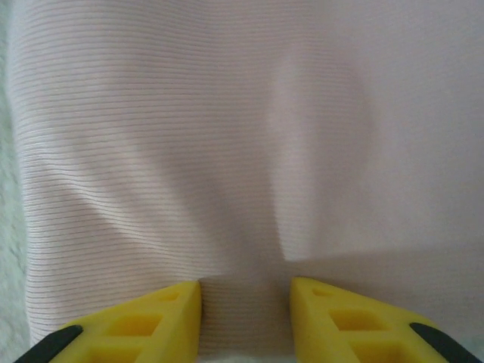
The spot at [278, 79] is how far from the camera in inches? 4.4 inches or so.
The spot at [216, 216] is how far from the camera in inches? 3.9 inches or so.
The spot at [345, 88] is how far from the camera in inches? 4.3 inches or so.
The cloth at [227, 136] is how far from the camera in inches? 4.1 inches or so.
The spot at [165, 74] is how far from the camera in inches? 4.1 inches or so.
